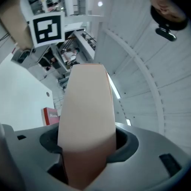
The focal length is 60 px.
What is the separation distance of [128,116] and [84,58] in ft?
18.171

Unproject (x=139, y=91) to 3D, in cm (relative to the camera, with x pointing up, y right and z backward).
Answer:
(13.4, 147.5, -167.0)

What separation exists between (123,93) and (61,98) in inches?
125.36

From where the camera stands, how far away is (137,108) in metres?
1.952

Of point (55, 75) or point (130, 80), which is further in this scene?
point (55, 75)

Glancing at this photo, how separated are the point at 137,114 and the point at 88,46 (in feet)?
17.205

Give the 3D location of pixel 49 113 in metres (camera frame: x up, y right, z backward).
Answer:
(-0.159, -0.386, -0.373)

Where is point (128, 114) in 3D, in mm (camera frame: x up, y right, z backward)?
(-938, 1646, -2600)

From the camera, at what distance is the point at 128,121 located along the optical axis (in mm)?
2125

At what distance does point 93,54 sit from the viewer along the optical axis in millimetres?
3430

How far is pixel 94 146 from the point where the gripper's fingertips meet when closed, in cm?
5.4

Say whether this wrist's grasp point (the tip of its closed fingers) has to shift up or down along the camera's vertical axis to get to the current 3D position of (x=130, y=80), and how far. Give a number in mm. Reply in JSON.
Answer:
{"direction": "up", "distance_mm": 571}

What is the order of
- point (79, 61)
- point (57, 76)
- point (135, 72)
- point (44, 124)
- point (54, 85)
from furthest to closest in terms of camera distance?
point (79, 61) → point (57, 76) → point (54, 85) → point (135, 72) → point (44, 124)

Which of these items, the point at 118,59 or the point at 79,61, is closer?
the point at 118,59

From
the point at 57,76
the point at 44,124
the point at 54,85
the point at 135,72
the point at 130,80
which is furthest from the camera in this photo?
the point at 57,76

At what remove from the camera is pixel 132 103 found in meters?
2.145

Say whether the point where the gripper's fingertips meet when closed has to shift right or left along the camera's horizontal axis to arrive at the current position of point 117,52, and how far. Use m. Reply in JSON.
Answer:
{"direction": "right", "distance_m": 0.884}

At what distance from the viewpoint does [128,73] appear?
1.829 m

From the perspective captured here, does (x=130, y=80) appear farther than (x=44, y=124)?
Yes

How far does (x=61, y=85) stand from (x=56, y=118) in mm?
3441

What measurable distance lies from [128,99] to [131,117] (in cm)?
89.4

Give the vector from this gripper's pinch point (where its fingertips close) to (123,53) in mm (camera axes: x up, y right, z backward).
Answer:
(1456, 1008, -1443)

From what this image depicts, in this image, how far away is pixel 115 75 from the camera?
250.6 cm

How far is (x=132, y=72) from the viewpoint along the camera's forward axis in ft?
5.356

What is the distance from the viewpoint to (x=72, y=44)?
411.2 centimetres

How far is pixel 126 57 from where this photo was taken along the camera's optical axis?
5.082 ft

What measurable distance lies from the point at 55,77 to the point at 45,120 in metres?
3.246
